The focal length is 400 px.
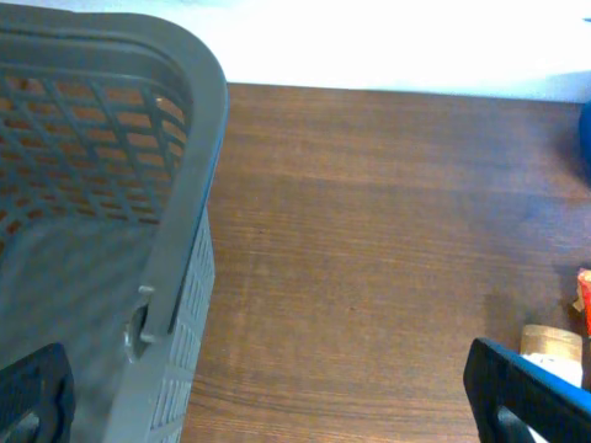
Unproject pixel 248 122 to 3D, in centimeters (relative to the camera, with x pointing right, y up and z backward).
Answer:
(-6.5, 13.5, -54.2)

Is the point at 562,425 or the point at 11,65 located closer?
the point at 562,425

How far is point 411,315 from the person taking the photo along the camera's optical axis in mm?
438

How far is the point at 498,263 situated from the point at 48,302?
0.504m

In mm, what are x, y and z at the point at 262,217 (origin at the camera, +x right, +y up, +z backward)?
(-40, 5, -483)

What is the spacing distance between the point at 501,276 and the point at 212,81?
1.306ft

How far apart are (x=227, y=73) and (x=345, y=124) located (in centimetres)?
18.3

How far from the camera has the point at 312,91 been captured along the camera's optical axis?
22.28 inches

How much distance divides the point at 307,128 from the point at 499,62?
252 mm

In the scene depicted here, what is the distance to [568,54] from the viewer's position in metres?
0.495

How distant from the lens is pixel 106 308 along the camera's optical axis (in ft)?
1.381

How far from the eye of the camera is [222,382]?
1.325 feet

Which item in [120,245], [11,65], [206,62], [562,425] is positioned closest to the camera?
[562,425]

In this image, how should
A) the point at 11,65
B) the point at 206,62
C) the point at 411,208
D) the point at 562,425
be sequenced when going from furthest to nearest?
the point at 411,208 → the point at 11,65 → the point at 206,62 → the point at 562,425

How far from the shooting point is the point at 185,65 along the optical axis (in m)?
0.206

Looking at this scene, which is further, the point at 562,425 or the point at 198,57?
the point at 198,57

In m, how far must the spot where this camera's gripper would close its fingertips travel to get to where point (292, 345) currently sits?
0.341

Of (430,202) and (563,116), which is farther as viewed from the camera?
(563,116)

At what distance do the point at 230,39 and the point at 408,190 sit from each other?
29.5cm

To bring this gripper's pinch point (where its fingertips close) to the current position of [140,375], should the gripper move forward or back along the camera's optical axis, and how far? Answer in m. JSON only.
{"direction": "forward", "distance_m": 0.056}

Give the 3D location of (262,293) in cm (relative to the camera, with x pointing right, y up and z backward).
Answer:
(-3.7, -8.0, -44.4)

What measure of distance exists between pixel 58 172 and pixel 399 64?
0.425 meters

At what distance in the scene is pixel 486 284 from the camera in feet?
1.493

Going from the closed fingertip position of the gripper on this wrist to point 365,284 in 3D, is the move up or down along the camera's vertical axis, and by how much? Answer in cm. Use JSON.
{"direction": "down", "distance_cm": 3.7}

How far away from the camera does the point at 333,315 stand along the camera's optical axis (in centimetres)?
43.6

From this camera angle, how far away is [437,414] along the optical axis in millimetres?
398

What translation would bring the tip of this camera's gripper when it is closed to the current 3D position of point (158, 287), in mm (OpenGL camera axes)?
(-48, 8, -62)
